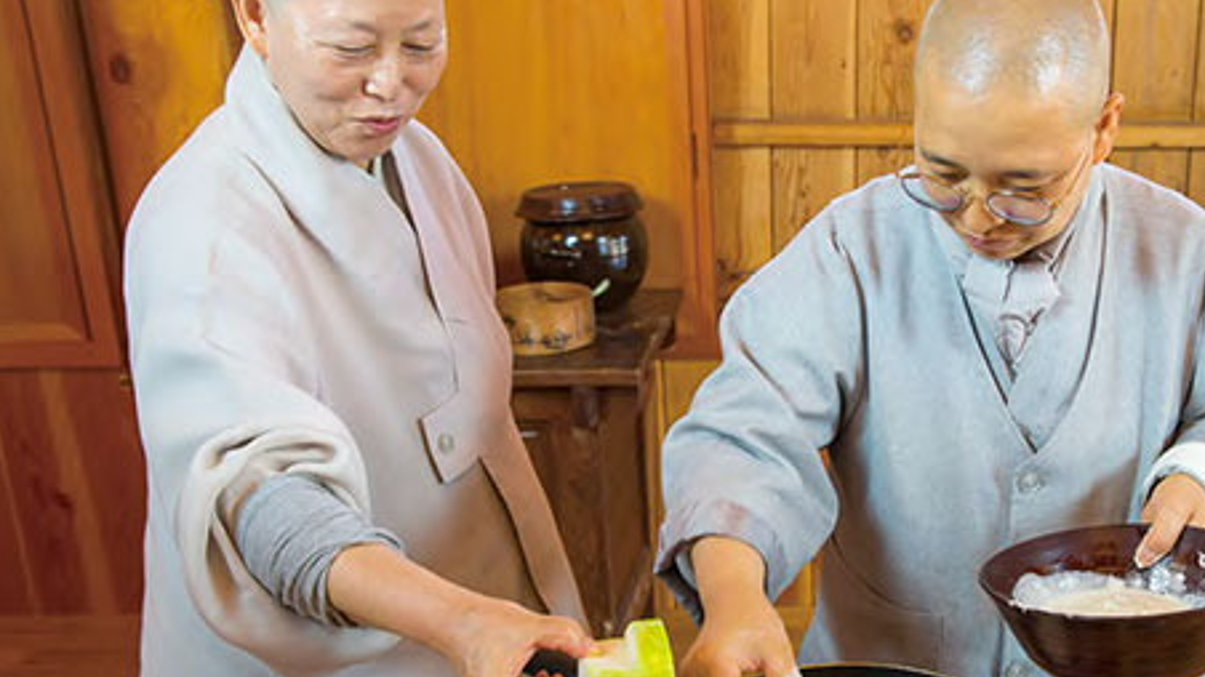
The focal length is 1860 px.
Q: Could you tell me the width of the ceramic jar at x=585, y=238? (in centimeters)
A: 20.0
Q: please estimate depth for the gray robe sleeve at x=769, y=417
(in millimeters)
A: 1880
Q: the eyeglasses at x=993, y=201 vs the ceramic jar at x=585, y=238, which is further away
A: ceramic jar
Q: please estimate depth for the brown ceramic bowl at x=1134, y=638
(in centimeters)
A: 155.0
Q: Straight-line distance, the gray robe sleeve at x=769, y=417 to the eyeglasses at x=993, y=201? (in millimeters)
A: 328
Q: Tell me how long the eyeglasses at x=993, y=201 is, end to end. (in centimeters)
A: 15.4
